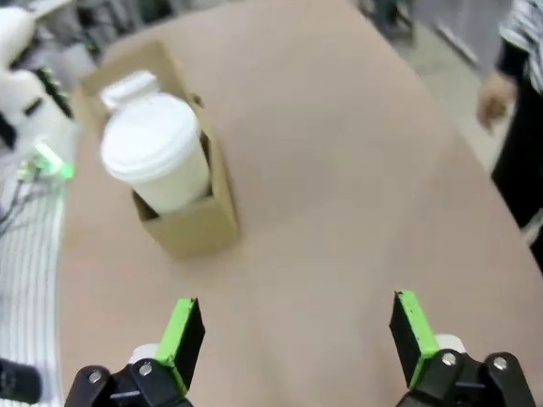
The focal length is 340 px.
Query: I'm trying to figure out if point 293,230 or point 13,163 is closer to the camera. Which?
Result: point 293,230
Query: Can you measure point 13,163 to the carrier at 193,223 in cm? Number only.
Result: 85.0
Query: Give the depth of point 219,393 relative to the camera. (Unit: cm) Number only.
Result: 30.8
Query: distance camera the carrier at 193,223
(Unit: cm) Number only.
Result: 34.7
Query: Could you estimate how far point 52,37 is from the camera in cm? Number only.
Result: 173.1
Query: depth of point 316,243
(Unit: cm) Number only.
Result: 37.9
Query: Point 225,204 is how far from the camera in cm? Number only.
Result: 36.2
Query: How far is point 52,37 to point 219,393 in cm? Number only.
Result: 237.1
